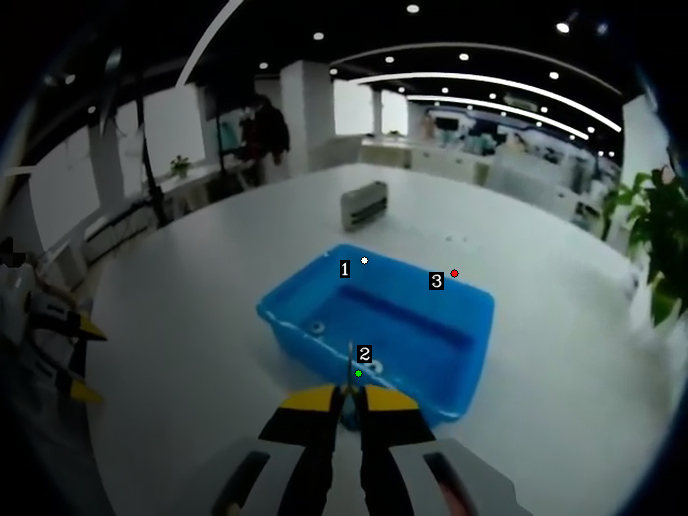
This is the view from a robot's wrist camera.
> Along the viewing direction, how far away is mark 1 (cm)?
The camera sees mark 1 at a depth of 23.3 cm.
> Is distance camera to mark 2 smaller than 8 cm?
No.
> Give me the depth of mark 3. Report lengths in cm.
From where the picture was taken, mark 3 is about 28.6 cm away.
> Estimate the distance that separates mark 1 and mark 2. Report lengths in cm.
Measured in 3D, the distance from mark 1 to mark 2 is 12.8 cm.
